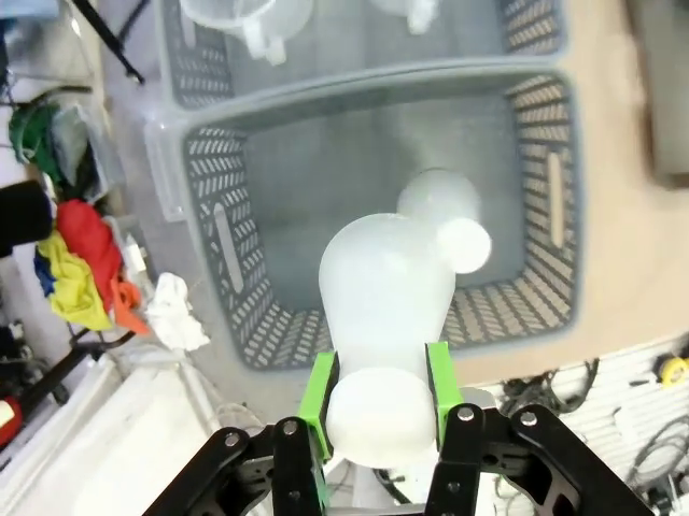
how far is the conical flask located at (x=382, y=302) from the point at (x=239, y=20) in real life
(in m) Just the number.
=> 0.232
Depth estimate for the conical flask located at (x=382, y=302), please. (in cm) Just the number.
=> 16.3
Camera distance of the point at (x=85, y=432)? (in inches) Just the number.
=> 44.5
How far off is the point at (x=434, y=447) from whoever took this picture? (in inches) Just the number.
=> 4.5
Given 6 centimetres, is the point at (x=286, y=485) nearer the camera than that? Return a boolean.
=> false
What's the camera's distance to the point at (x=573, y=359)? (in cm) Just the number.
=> 44.7
